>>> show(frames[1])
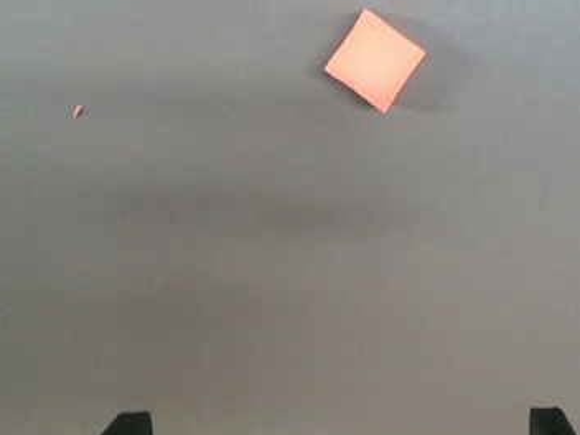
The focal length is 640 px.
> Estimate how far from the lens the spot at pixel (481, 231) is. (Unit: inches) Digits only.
23.5
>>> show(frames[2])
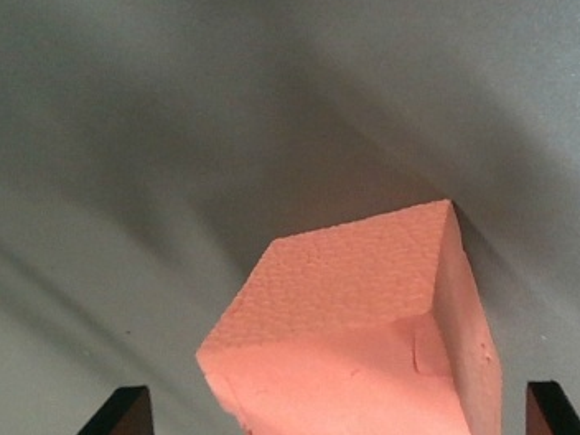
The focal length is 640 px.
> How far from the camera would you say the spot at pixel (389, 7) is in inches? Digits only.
6.7
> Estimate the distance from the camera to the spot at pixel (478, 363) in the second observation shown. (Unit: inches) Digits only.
6.7
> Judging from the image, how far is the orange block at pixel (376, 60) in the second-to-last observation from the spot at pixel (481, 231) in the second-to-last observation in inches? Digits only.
7.9
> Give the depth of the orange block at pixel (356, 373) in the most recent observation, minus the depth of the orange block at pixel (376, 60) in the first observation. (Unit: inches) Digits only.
-14.5
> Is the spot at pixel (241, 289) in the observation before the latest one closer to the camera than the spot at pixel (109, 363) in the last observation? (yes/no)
no
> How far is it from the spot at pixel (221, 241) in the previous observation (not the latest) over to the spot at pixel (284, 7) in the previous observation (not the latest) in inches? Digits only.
9.2
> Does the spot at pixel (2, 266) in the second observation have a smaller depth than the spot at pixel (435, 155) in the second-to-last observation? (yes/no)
yes
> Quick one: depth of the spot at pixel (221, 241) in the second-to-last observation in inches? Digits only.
25.6
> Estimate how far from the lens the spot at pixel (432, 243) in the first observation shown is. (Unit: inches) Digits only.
24.0
